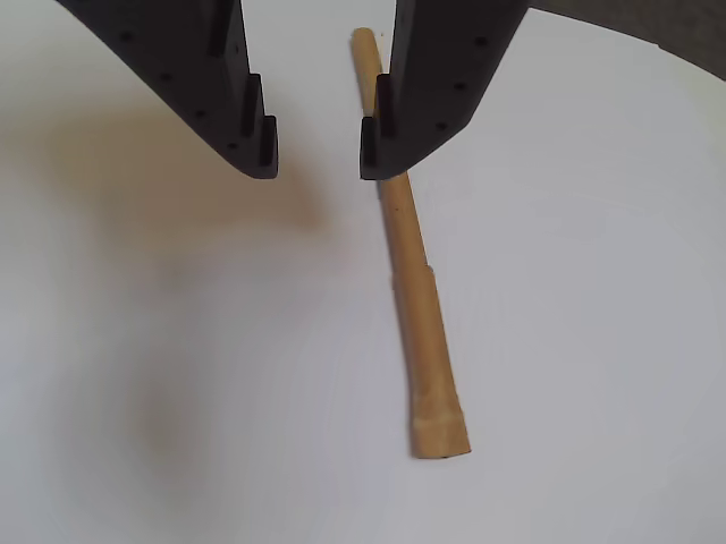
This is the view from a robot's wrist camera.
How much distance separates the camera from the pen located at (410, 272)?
5.7 inches
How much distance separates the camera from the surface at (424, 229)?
6.2 inches
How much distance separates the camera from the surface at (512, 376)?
5.8 inches
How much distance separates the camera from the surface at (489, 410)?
5.6 inches
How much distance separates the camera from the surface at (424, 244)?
6.1 inches
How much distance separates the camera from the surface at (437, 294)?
5.8 inches
